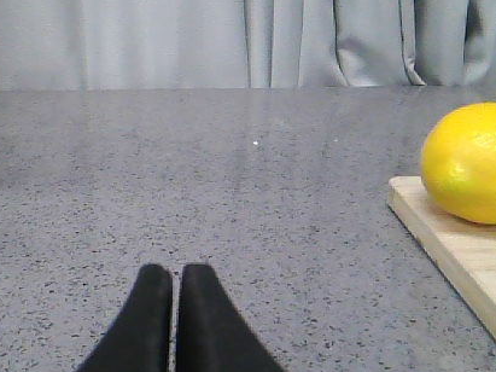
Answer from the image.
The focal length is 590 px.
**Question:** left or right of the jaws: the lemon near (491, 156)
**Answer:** right

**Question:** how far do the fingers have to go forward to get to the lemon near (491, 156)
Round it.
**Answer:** 7in

